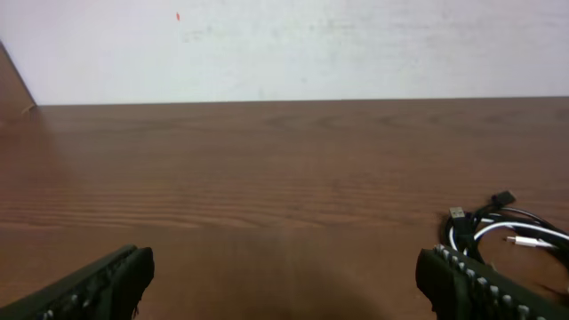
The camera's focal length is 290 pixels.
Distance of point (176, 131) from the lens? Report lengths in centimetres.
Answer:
51.1
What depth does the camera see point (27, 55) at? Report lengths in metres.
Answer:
0.564
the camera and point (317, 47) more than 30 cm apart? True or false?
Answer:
true
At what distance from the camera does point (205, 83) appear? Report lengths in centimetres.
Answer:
59.2
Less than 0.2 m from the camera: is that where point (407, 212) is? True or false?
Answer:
false
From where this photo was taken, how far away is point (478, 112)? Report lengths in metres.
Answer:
0.546
